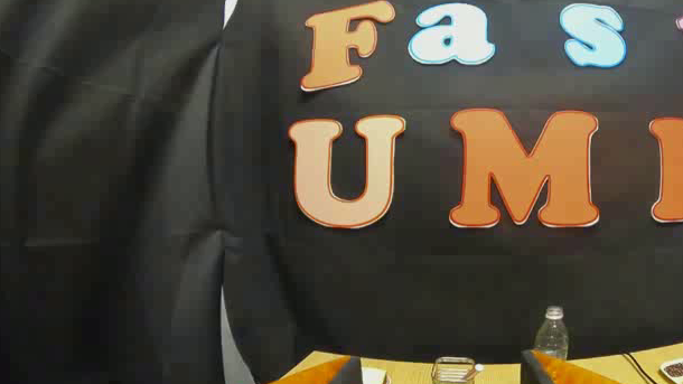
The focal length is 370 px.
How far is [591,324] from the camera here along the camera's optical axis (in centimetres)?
67.2

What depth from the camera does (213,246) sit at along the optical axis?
2.920 feet

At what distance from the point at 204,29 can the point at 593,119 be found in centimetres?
112.5

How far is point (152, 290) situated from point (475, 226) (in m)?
0.790

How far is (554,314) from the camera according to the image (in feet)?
1.645

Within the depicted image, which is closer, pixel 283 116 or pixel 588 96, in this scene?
pixel 588 96

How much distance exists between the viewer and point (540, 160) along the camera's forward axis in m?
0.729

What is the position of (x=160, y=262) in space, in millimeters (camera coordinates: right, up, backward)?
(-448, -187, -773)

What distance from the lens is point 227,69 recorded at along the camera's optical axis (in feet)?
3.198

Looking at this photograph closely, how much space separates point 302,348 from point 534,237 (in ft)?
2.485

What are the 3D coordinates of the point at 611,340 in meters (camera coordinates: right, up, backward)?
(0.656, -0.456, -0.648)

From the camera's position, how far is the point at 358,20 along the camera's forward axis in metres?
0.924

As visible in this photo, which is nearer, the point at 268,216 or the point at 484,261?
the point at 484,261

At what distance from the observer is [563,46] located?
72.1 cm

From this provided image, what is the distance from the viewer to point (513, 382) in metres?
0.584

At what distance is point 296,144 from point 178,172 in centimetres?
32.4

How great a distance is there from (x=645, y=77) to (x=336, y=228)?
94.3 centimetres

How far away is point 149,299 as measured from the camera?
0.732 metres

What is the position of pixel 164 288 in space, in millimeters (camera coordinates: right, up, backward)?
(-447, -256, -768)

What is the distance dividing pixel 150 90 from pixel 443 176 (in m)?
0.780
